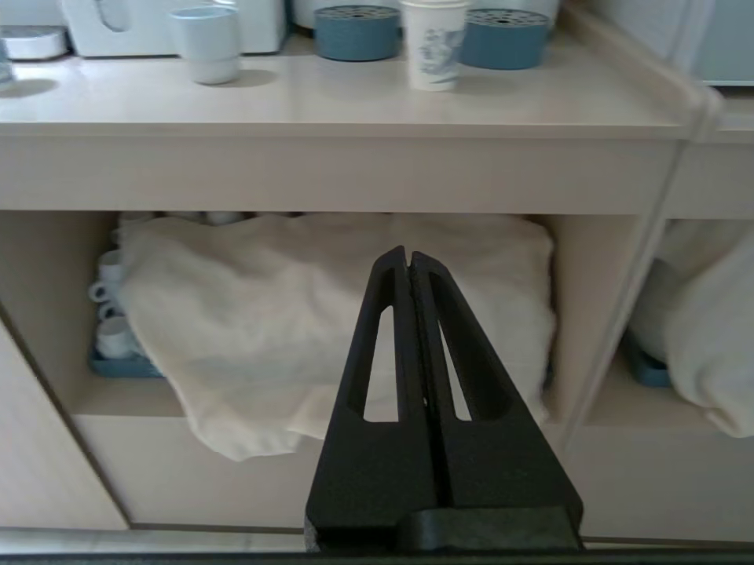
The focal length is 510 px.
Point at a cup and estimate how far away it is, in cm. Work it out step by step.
Pixel: (204, 24)
Edge pixels: (176, 48), (240, 41)
Span in pixels = sqrt((240 - 176)**2 + (48 - 41)**2) = 64 px
True span ~ 7.3 cm
Distance from the camera = focal length * true span / span in pixels = 510 * 7.3 / 64 = 58.2 cm
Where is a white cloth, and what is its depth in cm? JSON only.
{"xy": [243, 291], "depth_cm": 81.3}
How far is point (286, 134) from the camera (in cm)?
51.9
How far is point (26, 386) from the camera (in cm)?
76.3
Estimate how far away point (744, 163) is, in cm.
52.5
